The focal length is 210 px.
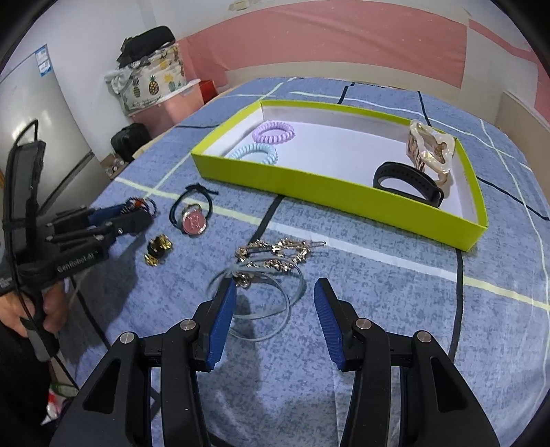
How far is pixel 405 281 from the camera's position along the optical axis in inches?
4.71

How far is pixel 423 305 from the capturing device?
0.11 metres

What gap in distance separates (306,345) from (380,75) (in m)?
1.44

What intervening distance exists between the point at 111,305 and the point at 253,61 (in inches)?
67.37

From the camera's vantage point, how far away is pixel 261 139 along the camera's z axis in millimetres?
243

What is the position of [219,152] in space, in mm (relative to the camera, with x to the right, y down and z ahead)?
(-63, -92, 231)

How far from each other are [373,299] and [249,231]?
103 mm

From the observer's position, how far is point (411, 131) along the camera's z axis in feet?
0.55

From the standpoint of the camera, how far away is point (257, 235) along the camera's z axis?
6.30 inches

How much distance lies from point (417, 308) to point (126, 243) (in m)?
0.26

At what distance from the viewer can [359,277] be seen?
0.420 ft

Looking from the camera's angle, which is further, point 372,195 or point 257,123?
point 257,123

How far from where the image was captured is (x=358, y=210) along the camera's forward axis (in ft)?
0.49

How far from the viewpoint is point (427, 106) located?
282mm

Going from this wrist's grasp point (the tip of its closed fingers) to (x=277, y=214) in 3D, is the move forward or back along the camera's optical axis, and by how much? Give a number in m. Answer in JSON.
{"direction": "forward", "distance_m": 0.040}

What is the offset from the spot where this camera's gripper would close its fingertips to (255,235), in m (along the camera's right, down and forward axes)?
(-0.015, -0.033, 0.031)

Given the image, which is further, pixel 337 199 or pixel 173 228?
pixel 173 228

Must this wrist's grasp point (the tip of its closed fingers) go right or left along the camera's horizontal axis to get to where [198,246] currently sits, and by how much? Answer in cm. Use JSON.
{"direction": "left", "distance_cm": 6.2}

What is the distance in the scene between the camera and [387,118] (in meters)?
0.20

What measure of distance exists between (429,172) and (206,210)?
23.4 centimetres

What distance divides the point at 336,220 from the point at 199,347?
0.421 ft

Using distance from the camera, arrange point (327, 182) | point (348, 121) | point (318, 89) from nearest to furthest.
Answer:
point (327, 182)
point (348, 121)
point (318, 89)

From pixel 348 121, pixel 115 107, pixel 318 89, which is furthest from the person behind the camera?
pixel 115 107

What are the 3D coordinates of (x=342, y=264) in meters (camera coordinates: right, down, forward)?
(0.046, 0.023, 0.136)

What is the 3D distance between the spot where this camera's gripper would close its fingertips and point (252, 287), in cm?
1.6

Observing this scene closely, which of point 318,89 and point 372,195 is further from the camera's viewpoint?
point 318,89

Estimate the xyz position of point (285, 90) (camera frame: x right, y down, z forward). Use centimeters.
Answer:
(2.5, -29.9, 38.0)
